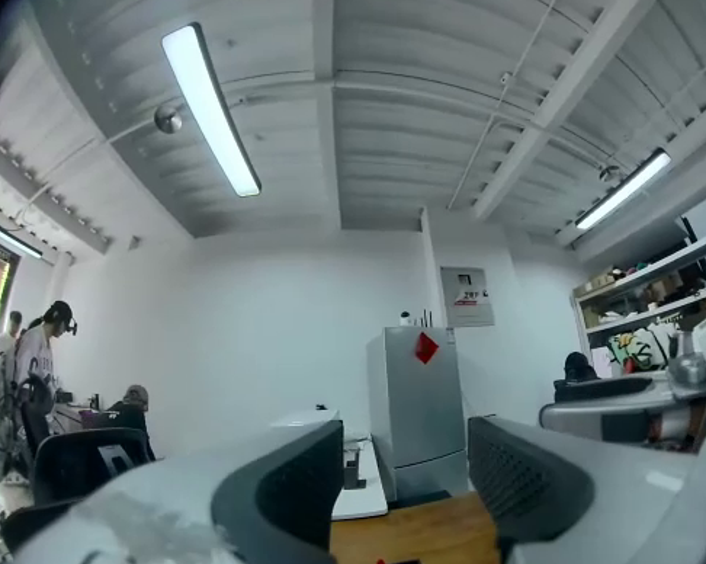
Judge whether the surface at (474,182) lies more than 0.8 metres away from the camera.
Yes.
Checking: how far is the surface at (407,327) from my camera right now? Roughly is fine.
1.3 metres.
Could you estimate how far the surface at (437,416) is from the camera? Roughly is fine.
1.1 metres.
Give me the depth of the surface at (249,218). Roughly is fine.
2.4 metres.
